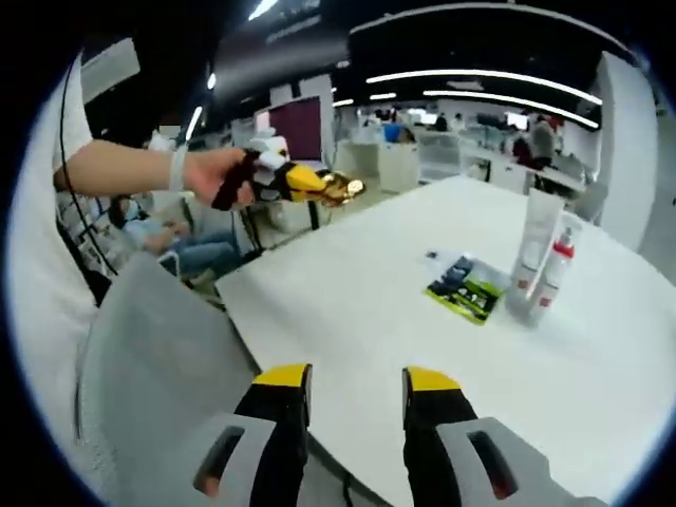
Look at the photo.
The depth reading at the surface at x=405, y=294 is 355 millimetres.
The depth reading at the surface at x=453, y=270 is 385 millimetres.
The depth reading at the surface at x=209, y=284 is 1465 millimetres.
